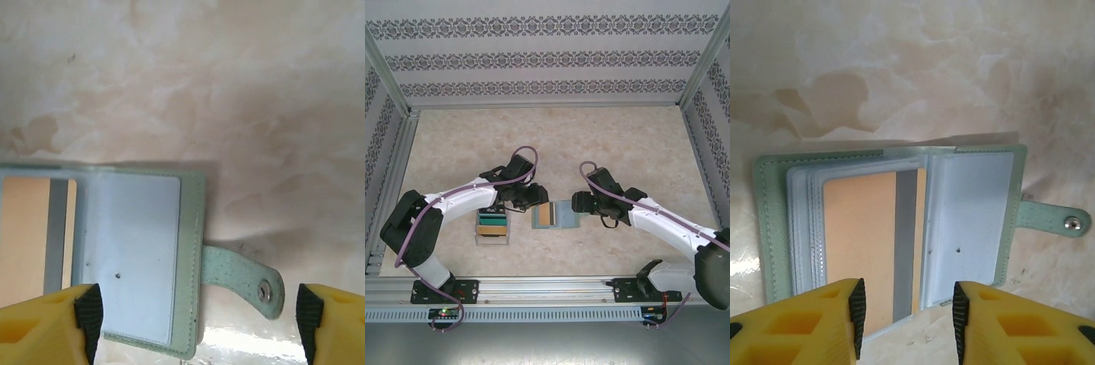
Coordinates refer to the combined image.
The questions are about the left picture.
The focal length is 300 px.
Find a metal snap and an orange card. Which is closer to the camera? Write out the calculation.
Metal snap: at (265, 289), depth ≈ 14.6 cm
Orange card: at (23, 229), depth ≈ 19.4 cm
Comparison: 14.6 < 19.4
Answer: metal snap
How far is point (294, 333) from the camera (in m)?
0.158
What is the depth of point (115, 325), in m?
0.181
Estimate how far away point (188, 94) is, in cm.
17.8
